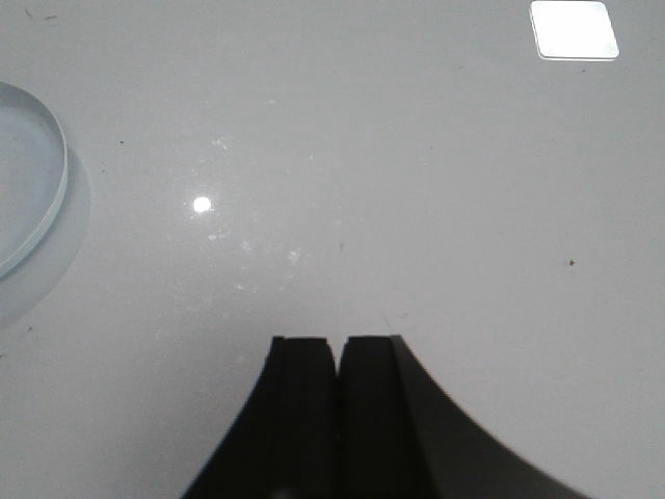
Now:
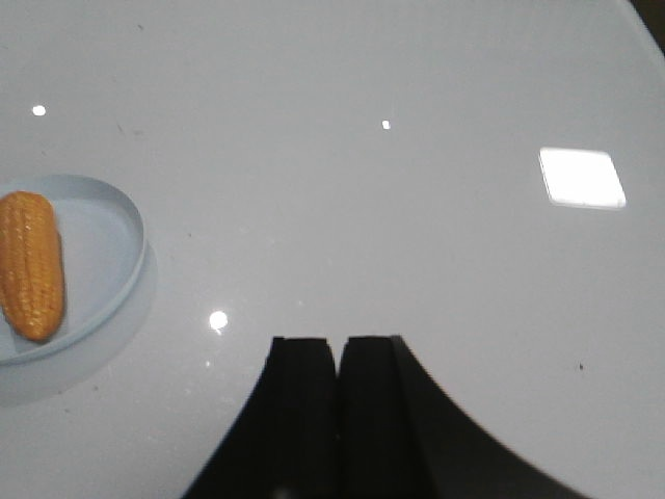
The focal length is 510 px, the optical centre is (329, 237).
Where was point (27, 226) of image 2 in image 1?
out of view
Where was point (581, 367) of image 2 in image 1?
[568, 264]
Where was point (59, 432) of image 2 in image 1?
out of view
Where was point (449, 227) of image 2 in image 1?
[424, 111]
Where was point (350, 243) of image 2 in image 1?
[310, 140]
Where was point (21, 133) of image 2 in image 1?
out of view
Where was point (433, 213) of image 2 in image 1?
[406, 96]
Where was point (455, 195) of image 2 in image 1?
[431, 72]
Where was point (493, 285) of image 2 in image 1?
[473, 178]
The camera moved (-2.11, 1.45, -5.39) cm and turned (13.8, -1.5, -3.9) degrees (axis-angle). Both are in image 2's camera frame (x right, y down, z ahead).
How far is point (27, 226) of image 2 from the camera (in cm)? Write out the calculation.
Same point in image 1: out of view, so can't triangulate
Depth by eye ≈ 39.6 cm
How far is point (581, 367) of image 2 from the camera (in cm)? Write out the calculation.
Same point in image 1: (568, 264)
Lens distortion: small
Corrected for the turn = (568, 264) rotated by (-13.8, 1.5, 3.9) degrees = (590, 411)
Parallax in y = 411 − 367 = 44 px
Pixels from centre = 411 − 237 = 174 px
Depth = (focal length × move down − pixels from centre × move ahead) / parallax = (510 × 1.45 − 174 × (-5.39)) / 44 = (739.5 − (-937.86)) / 44 = 1677.36 / 44 = 38.1 cm
